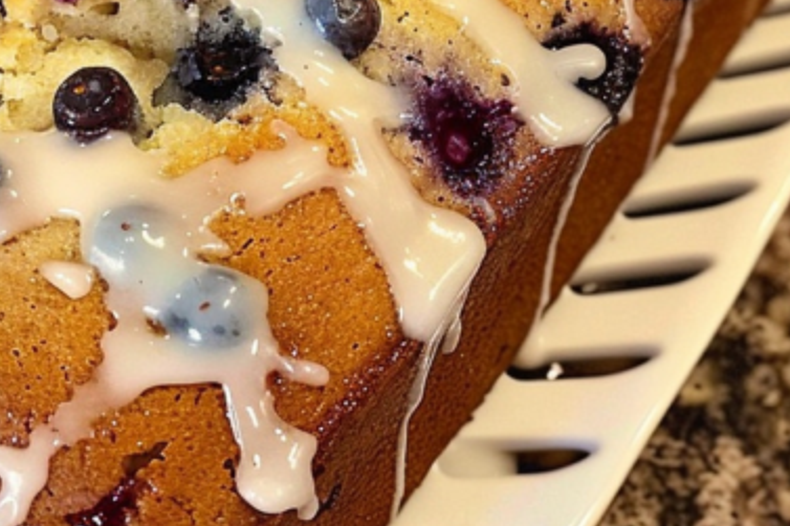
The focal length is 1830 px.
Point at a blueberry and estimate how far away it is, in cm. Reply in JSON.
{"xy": [464, 133], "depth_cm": 24.6}
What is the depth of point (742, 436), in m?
0.28
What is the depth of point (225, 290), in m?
0.22
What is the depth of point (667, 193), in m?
0.30
